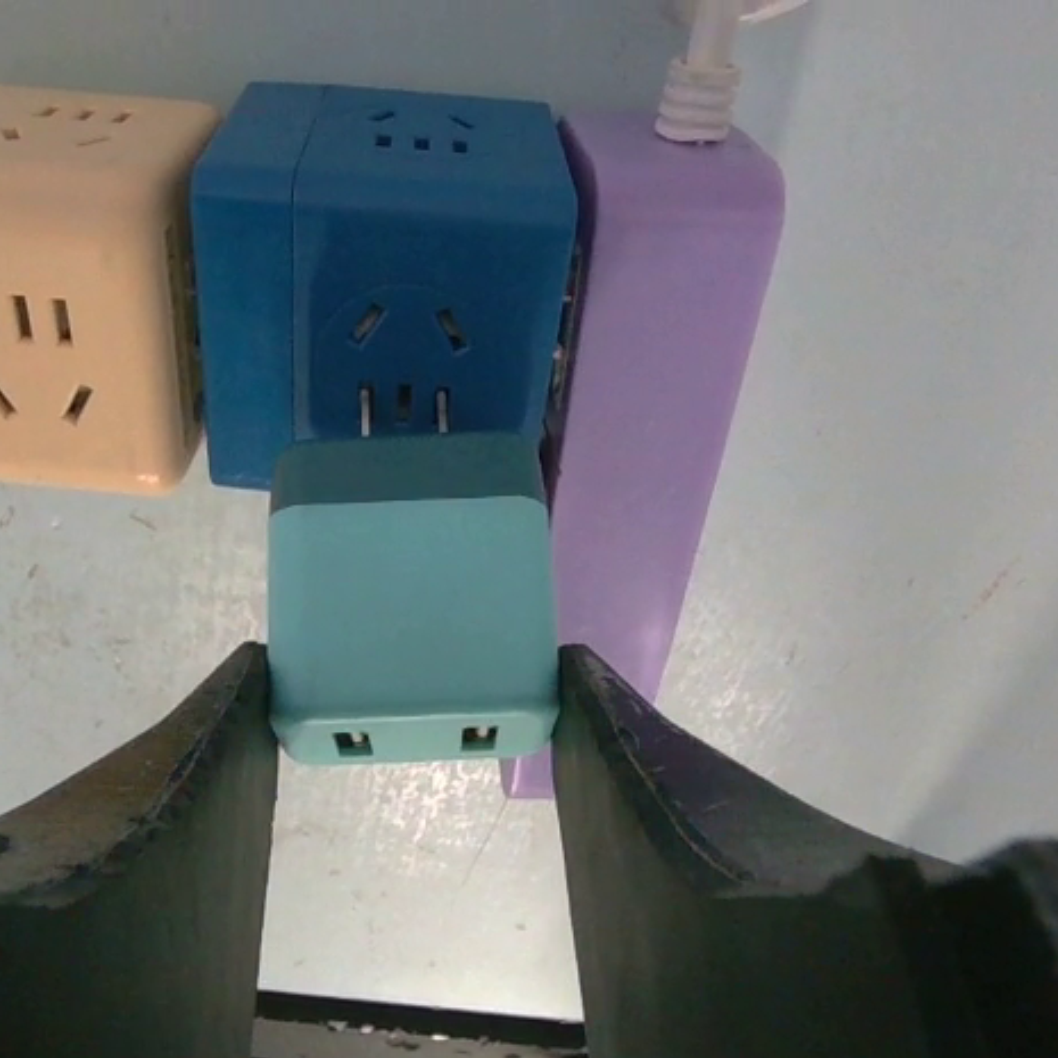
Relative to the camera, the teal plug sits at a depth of 135 mm.
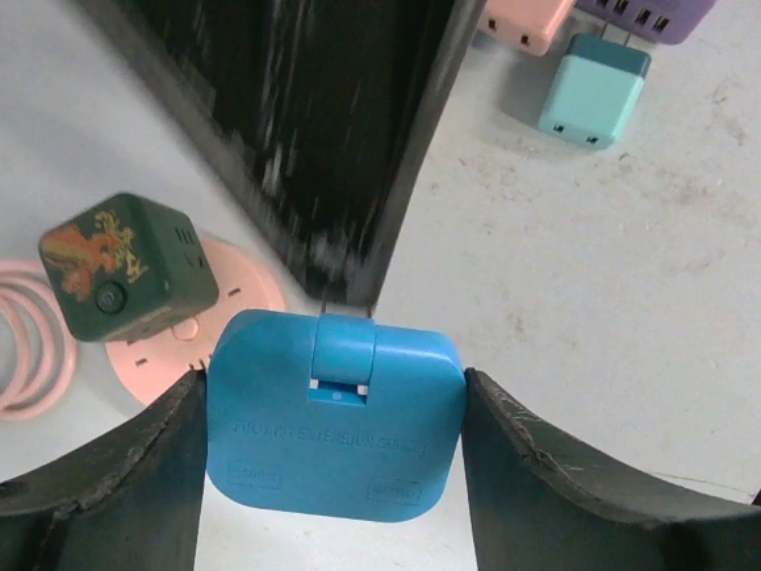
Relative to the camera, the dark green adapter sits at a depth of 253 mm.
